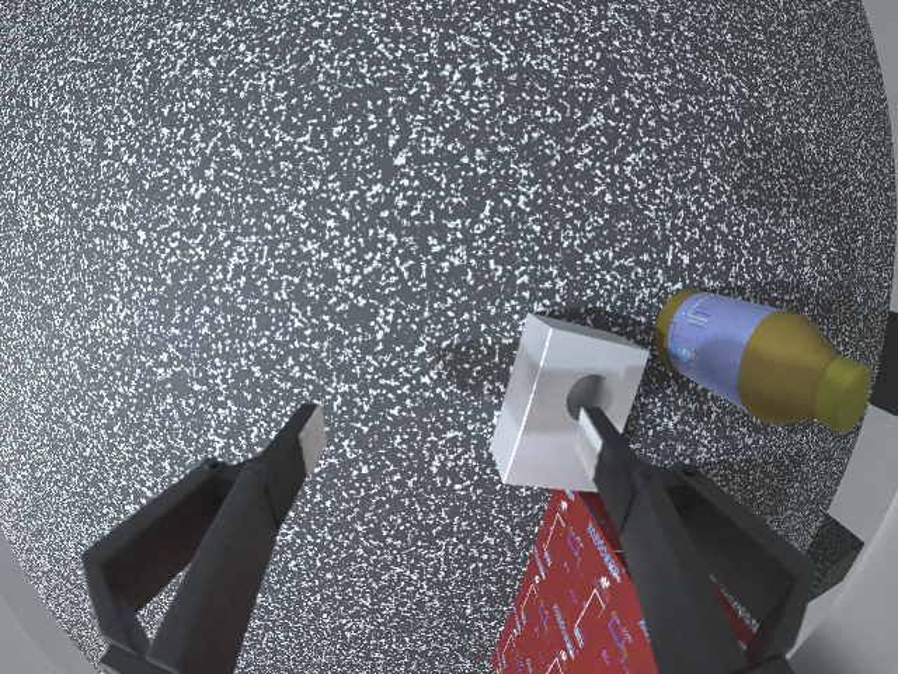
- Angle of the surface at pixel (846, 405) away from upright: 89°
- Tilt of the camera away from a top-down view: 14°
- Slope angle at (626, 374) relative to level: 0°
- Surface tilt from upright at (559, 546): 0°
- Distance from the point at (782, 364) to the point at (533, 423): 12.0 centimetres
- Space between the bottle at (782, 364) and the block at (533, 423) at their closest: 3.0 centimetres
